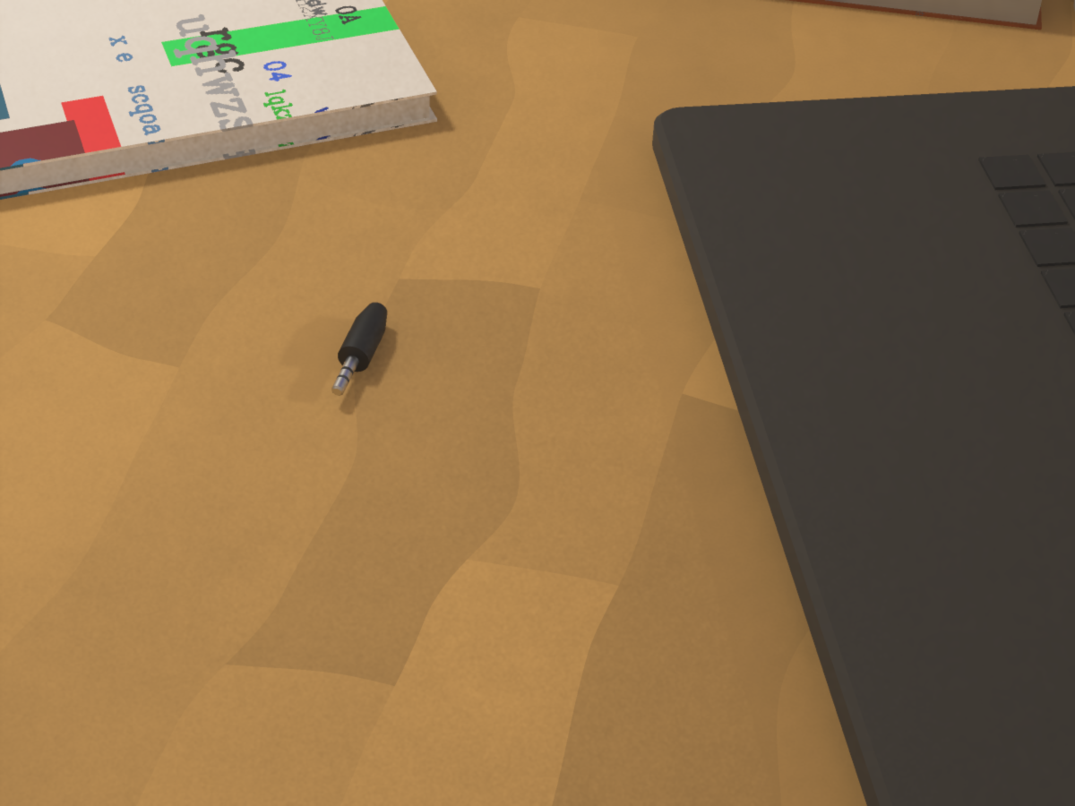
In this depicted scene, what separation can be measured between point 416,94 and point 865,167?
0.473 ft

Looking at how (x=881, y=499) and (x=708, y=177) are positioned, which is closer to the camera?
(x=881, y=499)

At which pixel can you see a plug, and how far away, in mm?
[360, 344], 502 mm

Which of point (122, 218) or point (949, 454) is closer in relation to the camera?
point (949, 454)

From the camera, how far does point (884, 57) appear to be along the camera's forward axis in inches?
25.06

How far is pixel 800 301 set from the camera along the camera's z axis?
0.516 m

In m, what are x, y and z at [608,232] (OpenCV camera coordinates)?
(0.022, -0.052, 0.557)

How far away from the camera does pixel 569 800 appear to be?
15.88 inches

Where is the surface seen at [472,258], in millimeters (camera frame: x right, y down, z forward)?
(-19, -43, 546)

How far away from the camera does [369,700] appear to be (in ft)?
1.385

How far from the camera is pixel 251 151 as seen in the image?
58.2 centimetres

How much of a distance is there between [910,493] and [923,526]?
0.012 m

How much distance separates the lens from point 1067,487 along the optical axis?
1.521 feet

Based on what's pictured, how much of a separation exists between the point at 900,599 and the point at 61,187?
0.949 feet

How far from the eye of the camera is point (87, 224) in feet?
1.814

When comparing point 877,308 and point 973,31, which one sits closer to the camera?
point 877,308

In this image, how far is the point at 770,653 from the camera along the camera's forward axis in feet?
1.431

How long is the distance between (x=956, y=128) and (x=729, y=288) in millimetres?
115
